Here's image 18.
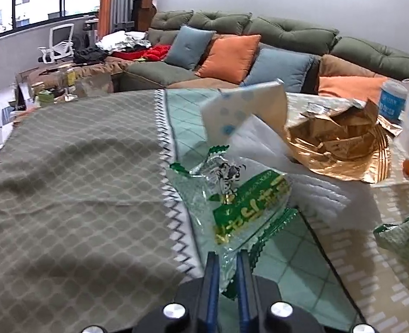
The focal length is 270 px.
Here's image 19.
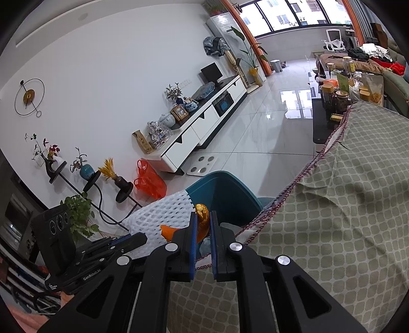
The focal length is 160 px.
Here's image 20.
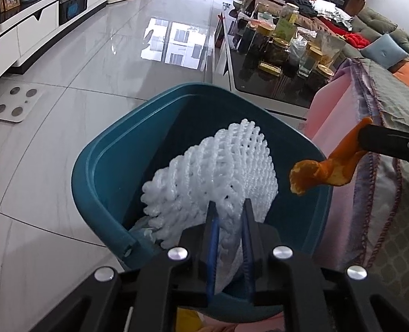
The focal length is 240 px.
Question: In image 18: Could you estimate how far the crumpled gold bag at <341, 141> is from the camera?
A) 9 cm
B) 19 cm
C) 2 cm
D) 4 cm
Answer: B

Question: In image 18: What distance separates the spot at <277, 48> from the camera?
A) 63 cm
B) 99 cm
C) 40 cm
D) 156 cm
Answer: D

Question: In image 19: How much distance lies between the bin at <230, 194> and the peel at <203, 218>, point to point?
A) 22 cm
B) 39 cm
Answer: A

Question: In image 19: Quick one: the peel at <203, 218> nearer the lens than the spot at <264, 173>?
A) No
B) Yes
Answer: B

